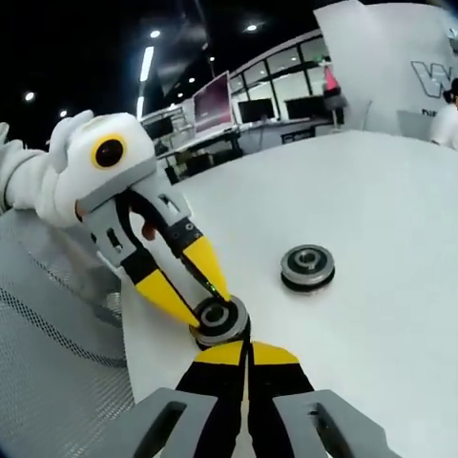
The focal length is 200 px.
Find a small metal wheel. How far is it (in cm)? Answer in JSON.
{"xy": [306, 266], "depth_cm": 14.2}
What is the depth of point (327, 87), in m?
1.663
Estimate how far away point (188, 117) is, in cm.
414.1
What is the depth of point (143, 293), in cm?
11.4
